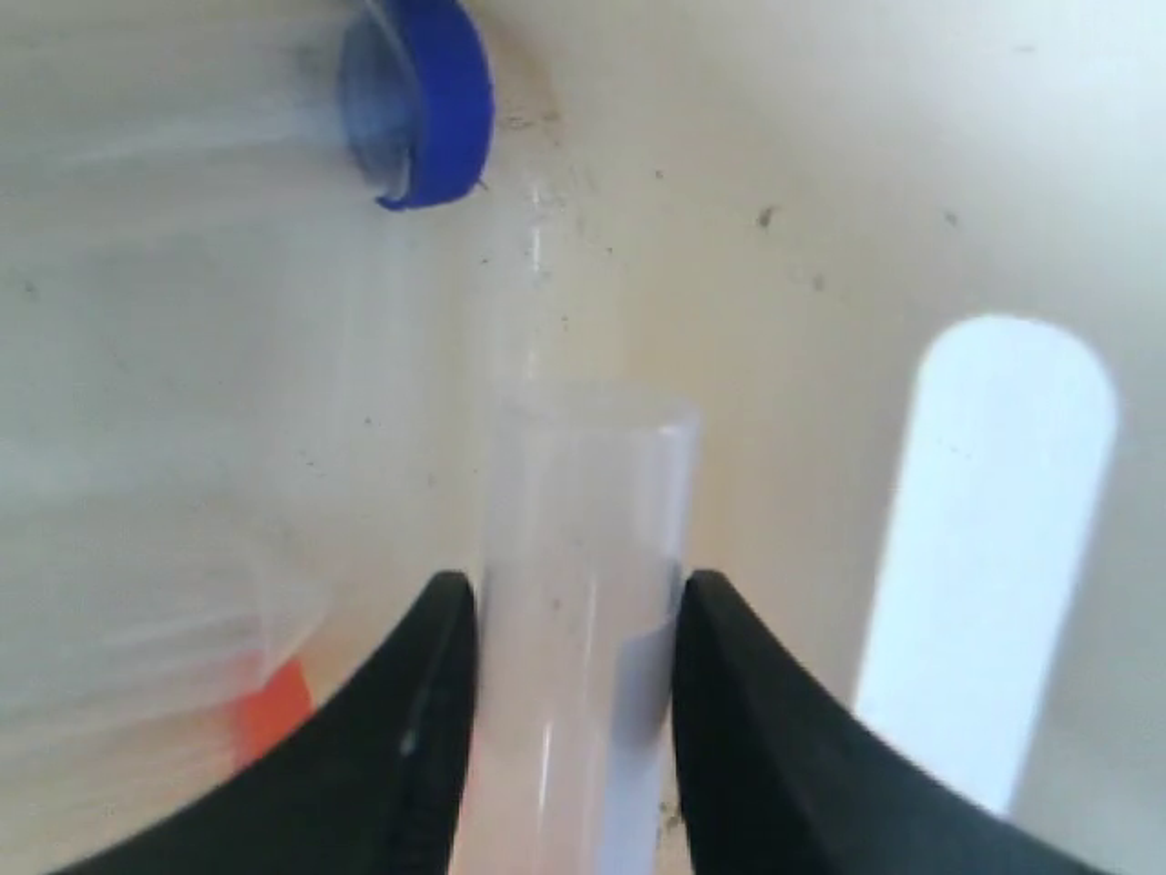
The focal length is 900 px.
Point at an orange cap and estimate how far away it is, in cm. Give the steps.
Location: (277, 711)
Edges: (235, 739), (307, 684)
Apparent size = √((307 − 235)² + (739 − 684)²) = 91 px
True size ≈ 1.8 cm
Distance from the camera = focal length × true size ÷ apparent size = 900 × 1.8 ÷ 91 = 17.8 cm
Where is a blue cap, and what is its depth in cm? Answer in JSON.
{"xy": [429, 101], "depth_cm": 14.8}
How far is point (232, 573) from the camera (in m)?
0.173
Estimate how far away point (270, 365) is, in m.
0.165
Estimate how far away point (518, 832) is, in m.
0.130
